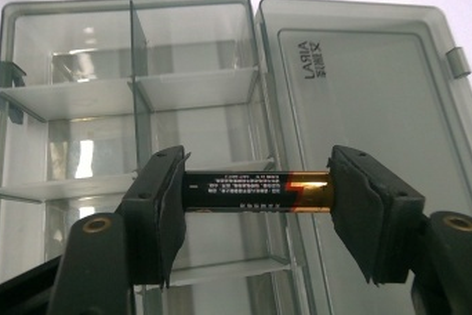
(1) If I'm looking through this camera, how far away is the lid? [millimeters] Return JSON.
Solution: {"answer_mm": 204}
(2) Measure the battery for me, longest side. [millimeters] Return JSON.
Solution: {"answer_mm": 43}
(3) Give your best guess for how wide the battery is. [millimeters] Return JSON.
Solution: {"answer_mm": 10}
